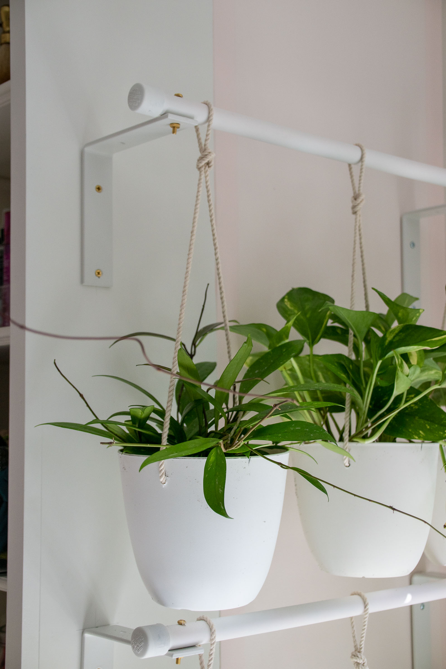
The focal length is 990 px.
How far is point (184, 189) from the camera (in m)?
1.147
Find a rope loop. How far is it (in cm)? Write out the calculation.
Location: (203, 172)
Edges: (166, 481), (210, 104)
Size in the image = √((210 - 166)² + (481 - 104)²) = 380 px
Real size ≈ 36.1 cm
Depth = focal length × real size / size in the image = 990 × 36.1 / 380 = 94.0 cm
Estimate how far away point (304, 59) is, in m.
1.328
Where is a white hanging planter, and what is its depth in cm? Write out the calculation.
Location: (202, 534)
Edges: (127, 522), (277, 534)
Size in the image = √((277 - 127)² + (534 - 522)²) = 150 px
Real size ≈ 13.6 cm
Depth = focal length × real size / size in the image = 990 × 13.6 / 150 = 89.8 cm
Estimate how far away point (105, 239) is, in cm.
104.8
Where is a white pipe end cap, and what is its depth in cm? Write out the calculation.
Location: (150, 641)
Edges: (131, 646), (170, 636)
Size in the image = √((170 - 131)² + (646 - 636)²) = 40 px
Real size ≈ 3.4 cm
Depth = focal length × real size / size in the image = 990 × 3.4 / 40 = 84.2 cm
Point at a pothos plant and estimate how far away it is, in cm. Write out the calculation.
Location: (215, 413)
Edges: (44, 423), (333, 402)
Size in the image = √((333 - 44)² + (423 - 402)²) = 290 px
Real size ≈ 27.0 cm
Depth = focal length × real size / size in the image = 990 × 27.0 / 290 = 92.2 cm
